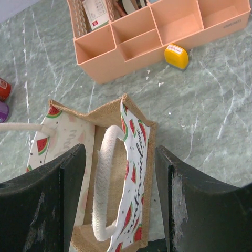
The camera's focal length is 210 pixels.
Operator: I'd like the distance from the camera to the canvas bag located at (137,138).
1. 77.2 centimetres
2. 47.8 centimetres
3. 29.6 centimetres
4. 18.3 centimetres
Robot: 3. 29.6 centimetres
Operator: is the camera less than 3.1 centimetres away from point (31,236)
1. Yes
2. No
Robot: 2. No
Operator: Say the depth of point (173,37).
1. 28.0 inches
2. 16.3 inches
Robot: 2. 16.3 inches
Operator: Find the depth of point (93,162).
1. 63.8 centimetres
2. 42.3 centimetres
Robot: 2. 42.3 centimetres
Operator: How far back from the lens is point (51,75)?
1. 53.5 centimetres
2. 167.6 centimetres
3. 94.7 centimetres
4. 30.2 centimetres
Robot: 1. 53.5 centimetres
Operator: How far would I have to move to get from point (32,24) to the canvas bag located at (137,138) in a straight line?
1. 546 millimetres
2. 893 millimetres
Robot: 1. 546 millimetres
